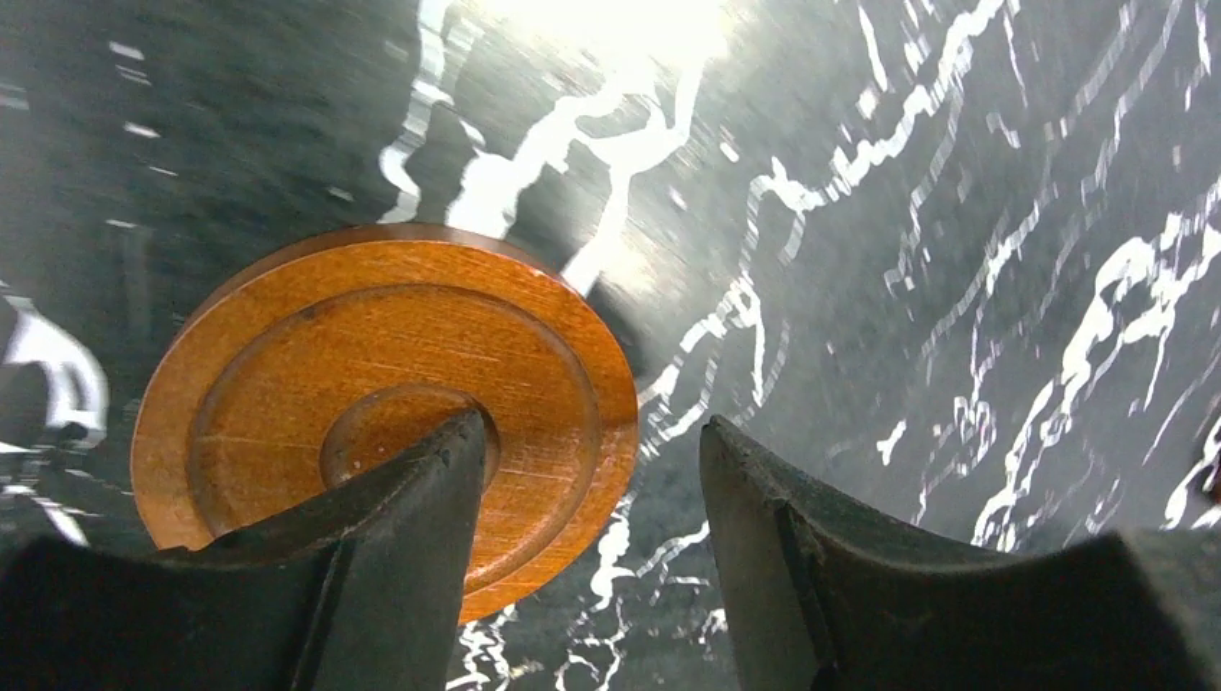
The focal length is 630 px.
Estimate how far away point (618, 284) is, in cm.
15.0
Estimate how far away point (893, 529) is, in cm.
8.2
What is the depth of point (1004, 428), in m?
0.231
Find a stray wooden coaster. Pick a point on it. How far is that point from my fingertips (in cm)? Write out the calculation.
Where the fingertips would meet: pixel (589, 426), depth ≈ 14.9 cm
Stray wooden coaster: pixel (396, 324), depth ≈ 12.8 cm
Forward = object depth - fingertip depth = 12.8 - 14.9 = -2.1 cm
Right of the fingertips ≈ -3.9 cm
Down from the fingertips ≈ -2.3 cm
Distance = √(forward² + right² + down²) = √((-2.1)² + (-3.9)² + (-2.3)²) = 5.0 cm
